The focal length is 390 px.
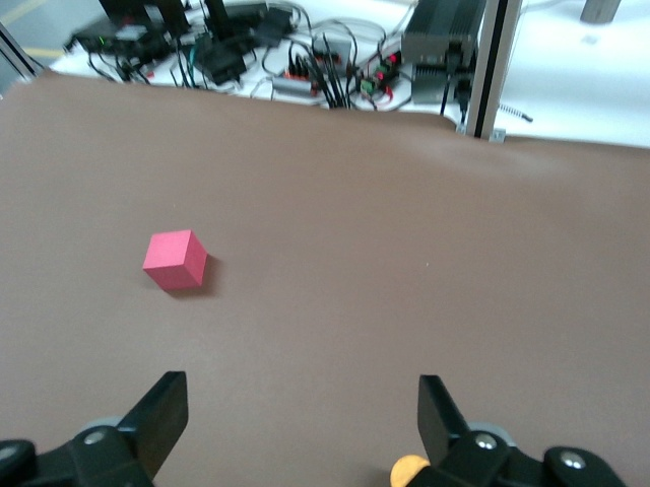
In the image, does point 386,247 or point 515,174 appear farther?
point 515,174

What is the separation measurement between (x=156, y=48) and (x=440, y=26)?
2.316ft

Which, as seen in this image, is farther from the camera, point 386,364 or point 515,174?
point 515,174

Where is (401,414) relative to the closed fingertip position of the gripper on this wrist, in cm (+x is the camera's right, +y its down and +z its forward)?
(9.0, 11.9, 26.2)

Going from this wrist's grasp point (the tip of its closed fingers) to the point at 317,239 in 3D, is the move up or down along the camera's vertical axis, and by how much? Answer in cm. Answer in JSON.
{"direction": "up", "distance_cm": 7.4}

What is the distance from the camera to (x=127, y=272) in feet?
1.969

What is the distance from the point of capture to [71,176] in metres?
0.763

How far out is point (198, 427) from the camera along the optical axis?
450 mm

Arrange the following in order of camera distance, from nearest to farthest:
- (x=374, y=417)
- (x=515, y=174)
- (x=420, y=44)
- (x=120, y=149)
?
1. (x=374, y=417)
2. (x=515, y=174)
3. (x=420, y=44)
4. (x=120, y=149)

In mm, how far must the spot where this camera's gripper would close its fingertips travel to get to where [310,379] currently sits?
313

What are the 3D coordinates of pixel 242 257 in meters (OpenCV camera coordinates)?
(-0.127, 0.014, 0.583)

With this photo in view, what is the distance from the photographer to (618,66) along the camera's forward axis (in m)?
0.715

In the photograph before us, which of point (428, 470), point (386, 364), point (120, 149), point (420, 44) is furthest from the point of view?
point (120, 149)

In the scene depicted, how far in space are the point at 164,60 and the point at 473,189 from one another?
33.35 inches

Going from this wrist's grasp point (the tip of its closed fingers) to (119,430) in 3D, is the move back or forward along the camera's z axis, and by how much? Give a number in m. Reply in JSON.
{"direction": "back", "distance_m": 0.052}

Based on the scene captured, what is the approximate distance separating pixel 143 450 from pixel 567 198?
60.0 centimetres

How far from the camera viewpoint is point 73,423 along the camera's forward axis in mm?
475

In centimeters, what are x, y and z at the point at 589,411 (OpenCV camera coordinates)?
(26.8, 16.8, 40.0)

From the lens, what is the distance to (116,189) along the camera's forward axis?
0.719m

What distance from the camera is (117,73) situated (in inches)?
38.73

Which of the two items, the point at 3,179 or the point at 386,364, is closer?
the point at 386,364

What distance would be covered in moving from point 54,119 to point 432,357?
971 mm

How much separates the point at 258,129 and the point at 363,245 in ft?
1.141

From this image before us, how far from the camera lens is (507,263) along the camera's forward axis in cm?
50.9

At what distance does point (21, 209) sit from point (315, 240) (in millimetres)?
574

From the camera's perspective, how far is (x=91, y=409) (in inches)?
18.99

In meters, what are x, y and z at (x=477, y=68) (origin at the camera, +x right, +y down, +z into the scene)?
(0.209, -0.251, 0.546)
